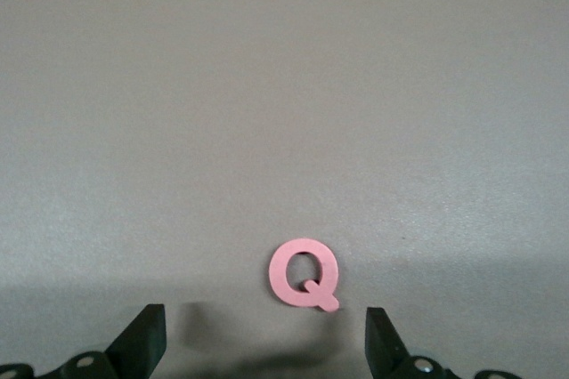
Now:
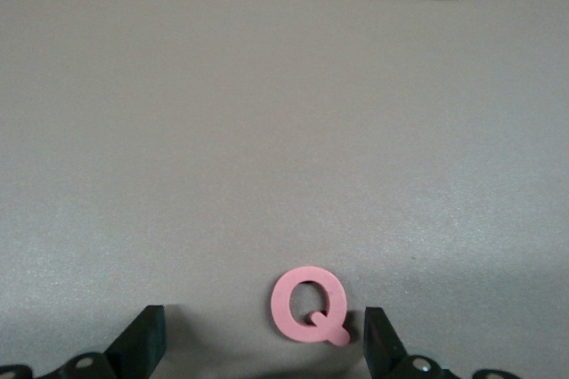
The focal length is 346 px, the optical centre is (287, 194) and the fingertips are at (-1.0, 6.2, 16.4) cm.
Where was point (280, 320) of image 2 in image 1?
[277, 285]
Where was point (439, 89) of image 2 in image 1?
[443, 80]
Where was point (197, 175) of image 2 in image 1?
[207, 148]
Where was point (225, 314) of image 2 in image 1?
[227, 276]
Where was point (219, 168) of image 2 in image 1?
[228, 143]
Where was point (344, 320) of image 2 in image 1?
[334, 289]
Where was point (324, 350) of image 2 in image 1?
[315, 316]
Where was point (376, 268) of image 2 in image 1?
[368, 245]
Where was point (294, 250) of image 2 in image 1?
[293, 223]
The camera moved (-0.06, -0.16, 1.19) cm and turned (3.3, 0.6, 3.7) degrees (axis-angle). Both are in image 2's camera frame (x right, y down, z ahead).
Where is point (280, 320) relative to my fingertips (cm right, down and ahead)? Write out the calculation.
Match in image 1: (277, 285)
Lens distortion: small
Without the rotation = (277, 285) rotated by (-3.3, -0.6, -3.7) degrees = (280, 307)
Parallax in y = 307 - 320 = -13 px
Pixels from centre = 307 - 194 = 113 px
Depth = (focal length * move down - pixels from centre * move ahead) / parallax = (346 * (-0.16) - 113 * 1.19) / (-13) = (-55.36 - 134.47) / (-13) = -189.83 / (-13) = 14.6 cm
Right of the camera = (x - centre x) * depth / focal length = (280 - 287) * 14.6 / 346 = -0.3 cm
Down from the camera = (y - centre y) * depth / focal length = (320 - 194) * 14.6 / 346 = 5.3 cm
Offset = (right, down, depth) - fingertips = (-0.3, 5.3, 14.6) - (-1.0, 6.2, 16.4) = (0.7, -0.9, -1.8) cm
Is that point where the fingertips would close? maybe
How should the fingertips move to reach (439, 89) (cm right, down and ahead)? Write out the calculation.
Match in image 1: (443, 80)
Lens distortion: small
Without the rotation = (443, 80) rotated by (-3.3, -0.6, -3.7) degrees = (429, 93)
Parallax in x = 429 - 439 = -10 px
Pixels from centre = 429 - 287 = 142 px
Depth = (focal length * move right - pixels from centre * move ahead) / parallax = (346 * (-0.06) - 142 * 1.19) / (-10) = (-20.76 - 168.98) / (-10) = -189.74 / (-10) = 19.0 cm
Right of the camera = (x - centre x) * depth / focal length = (439 - 287) * 19.0 / 346 = 8.3 cm
Down from the camera = (y - centre y) * depth / focal length = (89 - 194) * 19.0 / 346 = -5.8 cm
Offset = (right, down, depth) - fingertips = (8.3, -5.8, 19.0) - (-1.0, 6.2, 16.4) = (9.3, -12.0, 2.6) cm
Is that point where the fingertips would close? no
